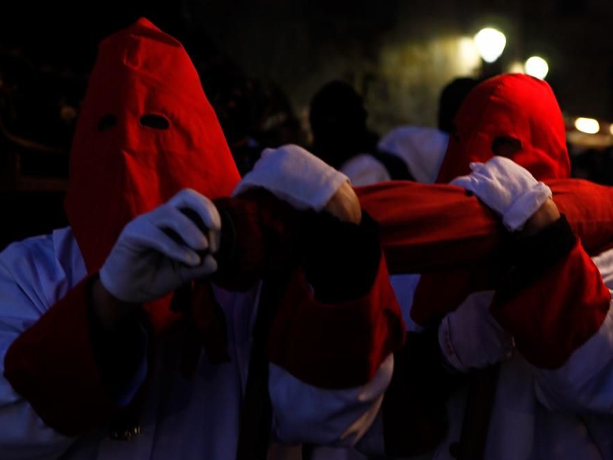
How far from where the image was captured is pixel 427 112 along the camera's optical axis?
34.8 feet

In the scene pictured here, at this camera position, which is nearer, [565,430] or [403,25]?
[565,430]

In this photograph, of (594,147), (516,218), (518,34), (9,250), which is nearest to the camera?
(516,218)

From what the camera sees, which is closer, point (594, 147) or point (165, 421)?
point (165, 421)

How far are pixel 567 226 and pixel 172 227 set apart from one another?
90cm

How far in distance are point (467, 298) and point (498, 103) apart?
1.96 feet

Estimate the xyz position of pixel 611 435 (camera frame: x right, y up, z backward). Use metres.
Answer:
(0.82, -0.56, -2.03)

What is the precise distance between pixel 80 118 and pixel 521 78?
1298mm

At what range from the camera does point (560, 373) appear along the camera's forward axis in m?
1.76

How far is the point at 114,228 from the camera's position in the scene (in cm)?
171

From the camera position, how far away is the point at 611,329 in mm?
1789

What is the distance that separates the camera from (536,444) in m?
2.03

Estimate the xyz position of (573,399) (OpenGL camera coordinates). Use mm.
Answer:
(644, -409, -1812)

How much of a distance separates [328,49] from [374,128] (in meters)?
1.28

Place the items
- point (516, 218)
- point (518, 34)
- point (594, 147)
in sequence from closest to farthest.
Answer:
1. point (516, 218)
2. point (594, 147)
3. point (518, 34)

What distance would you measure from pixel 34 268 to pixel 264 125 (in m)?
4.72

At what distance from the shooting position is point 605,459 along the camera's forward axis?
200cm

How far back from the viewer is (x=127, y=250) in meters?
1.39

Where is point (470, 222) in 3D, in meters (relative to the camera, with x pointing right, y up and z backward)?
(0.37, 0.02, -1.68)

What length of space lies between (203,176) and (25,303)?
0.54m

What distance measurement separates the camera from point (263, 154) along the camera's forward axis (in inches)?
62.3

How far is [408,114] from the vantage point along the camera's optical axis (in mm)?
10390

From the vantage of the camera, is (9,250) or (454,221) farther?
(9,250)
